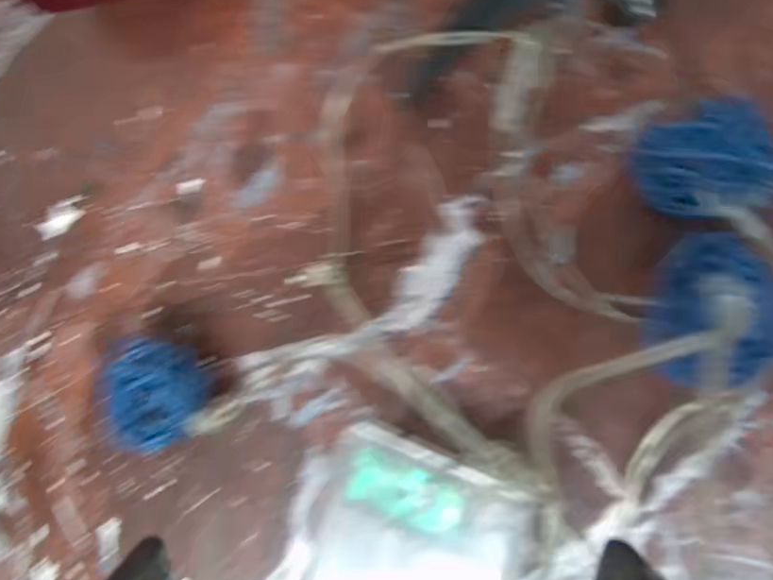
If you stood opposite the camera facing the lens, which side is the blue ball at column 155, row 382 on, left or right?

Right.

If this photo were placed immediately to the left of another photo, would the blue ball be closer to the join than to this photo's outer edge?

No.

